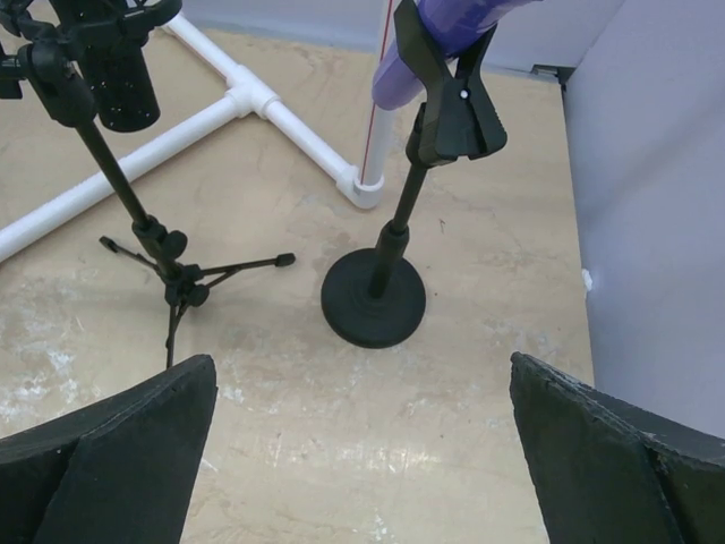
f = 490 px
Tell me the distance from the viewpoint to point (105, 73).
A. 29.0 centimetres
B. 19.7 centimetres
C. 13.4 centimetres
A. 29.0 centimetres
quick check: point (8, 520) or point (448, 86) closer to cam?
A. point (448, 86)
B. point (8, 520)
B. point (8, 520)
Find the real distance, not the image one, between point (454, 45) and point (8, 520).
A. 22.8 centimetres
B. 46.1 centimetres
A. 22.8 centimetres
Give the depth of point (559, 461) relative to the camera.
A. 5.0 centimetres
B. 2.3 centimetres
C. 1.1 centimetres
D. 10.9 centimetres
D. 10.9 centimetres
